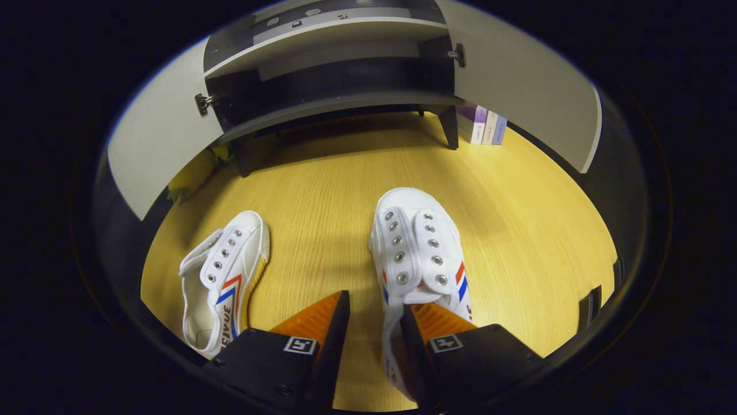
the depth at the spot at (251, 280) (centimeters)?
approx. 15.8 centimeters
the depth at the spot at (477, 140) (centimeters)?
approx. 33.6 centimeters
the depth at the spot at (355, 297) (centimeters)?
approx. 16.3 centimeters
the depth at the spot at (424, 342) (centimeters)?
approx. 7.0 centimeters
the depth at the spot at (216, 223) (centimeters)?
approx. 25.4 centimeters
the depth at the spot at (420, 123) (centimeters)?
approx. 43.2 centimeters
